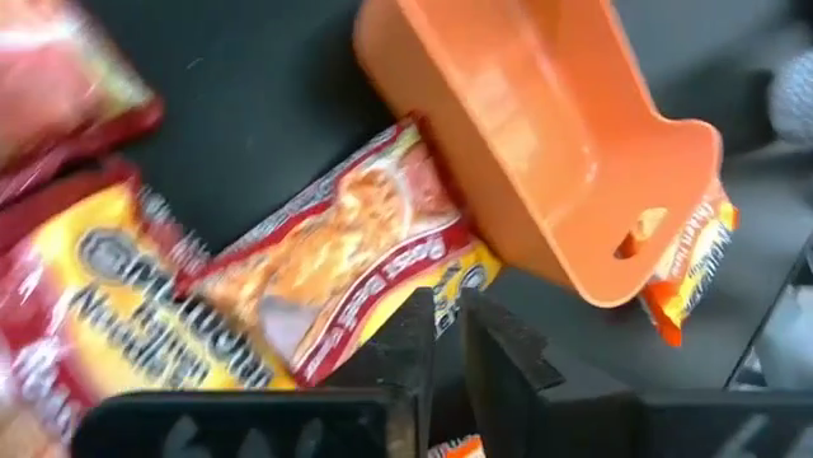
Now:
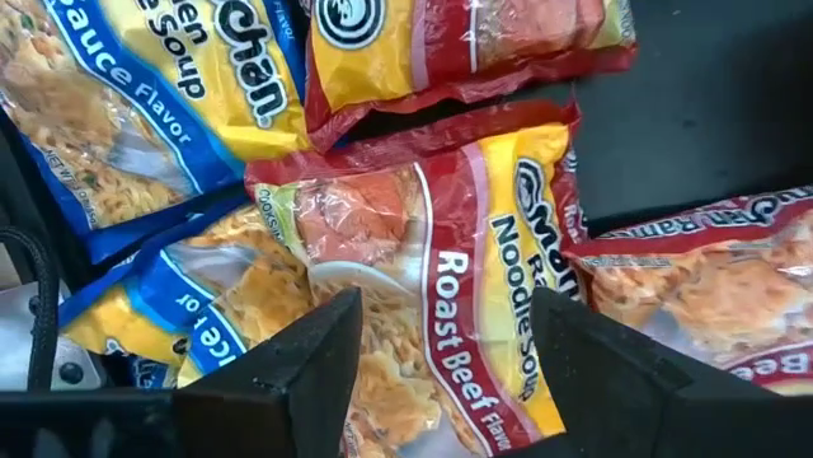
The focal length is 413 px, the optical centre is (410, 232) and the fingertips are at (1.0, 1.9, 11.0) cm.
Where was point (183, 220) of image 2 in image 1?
out of view
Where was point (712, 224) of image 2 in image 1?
[295, 211]
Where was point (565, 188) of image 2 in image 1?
[164, 231]
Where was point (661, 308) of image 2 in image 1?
[263, 297]
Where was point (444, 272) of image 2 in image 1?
[30, 373]
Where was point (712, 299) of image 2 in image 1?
[299, 270]
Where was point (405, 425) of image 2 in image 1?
out of view
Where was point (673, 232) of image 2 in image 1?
[268, 230]
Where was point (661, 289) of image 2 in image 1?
[260, 281]
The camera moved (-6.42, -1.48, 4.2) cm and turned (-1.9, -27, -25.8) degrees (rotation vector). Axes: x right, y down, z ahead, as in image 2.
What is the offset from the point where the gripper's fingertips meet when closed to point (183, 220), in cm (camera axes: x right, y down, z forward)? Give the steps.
Same point in image 1: out of view, so can't triangulate
Depth by eye: about 16.3 cm
Right of the camera = (x - centre x) * depth / focal length = (183 - 410) * 16.3 / 413 = -9.0 cm
Down from the camera = (y - centre y) * depth / focal length = (220 - 232) * 16.3 / 413 = -0.5 cm
Offset = (right, down, depth) - fingertips = (-9.0, -0.5, 16.3) - (1.0, 1.9, 11.0) = (-10.0, -2.4, 5.3) cm
Between the fingers? no
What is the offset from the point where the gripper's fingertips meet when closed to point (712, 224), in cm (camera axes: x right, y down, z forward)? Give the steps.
Same point in image 1: (295, 211)
Lens distortion: small
Without the rotation = (295, 211) rotated by (1.9, 27, 25.8) degrees = (511, 194)
Shift in x = 511 - 712 = -201 px
Pixels from centre = 511 - 410 = 101 px
Depth = (focal length * move right - pixels from centre * move ahead) / shift = (413 * (-6.42) - 101 * 4.2) / (-201) = (-2651.46 - 424.2) / (-201) = -3075.66 / (-201) = 15.3 cm
Right of the camera = (x - centre x) * depth / focal length = (712 - 410) * 15.3 / 413 = 11.2 cm
Down from the camera = (y - centre y) * depth / focal length = (224 - 232) * 15.3 / 413 = -0.3 cm
Offset = (right, down, depth) - fingertips = (11.2, -0.3, 15.3) - (1.0, 1.9, 11.0) = (10.2, -2.2, 4.3) cm
Between the fingers? no
